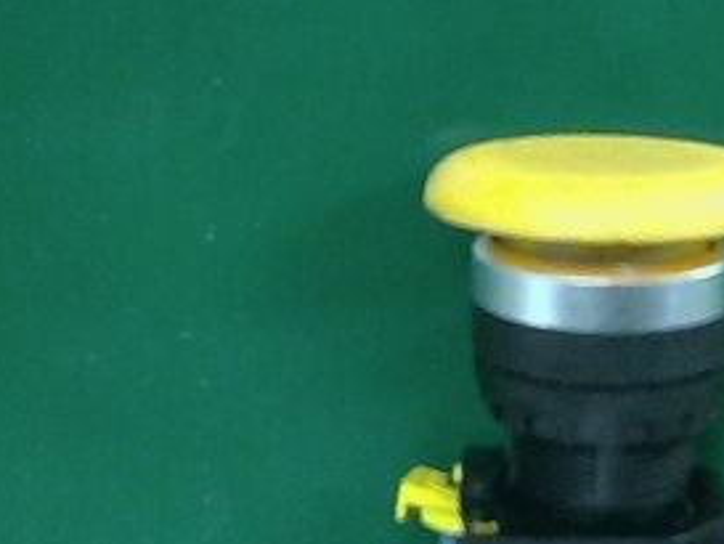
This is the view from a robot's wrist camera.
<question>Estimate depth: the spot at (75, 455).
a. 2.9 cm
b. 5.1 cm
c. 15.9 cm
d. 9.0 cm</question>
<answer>c</answer>
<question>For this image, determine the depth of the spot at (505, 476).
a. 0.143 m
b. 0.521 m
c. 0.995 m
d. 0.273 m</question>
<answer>a</answer>
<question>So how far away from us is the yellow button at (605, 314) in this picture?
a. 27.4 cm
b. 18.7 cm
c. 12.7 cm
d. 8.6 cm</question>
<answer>c</answer>
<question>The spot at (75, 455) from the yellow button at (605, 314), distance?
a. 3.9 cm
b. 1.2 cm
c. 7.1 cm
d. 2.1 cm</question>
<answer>c</answer>
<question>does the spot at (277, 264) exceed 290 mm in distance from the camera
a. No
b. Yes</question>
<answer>a</answer>
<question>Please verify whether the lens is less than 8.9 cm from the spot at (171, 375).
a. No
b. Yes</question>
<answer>a</answer>
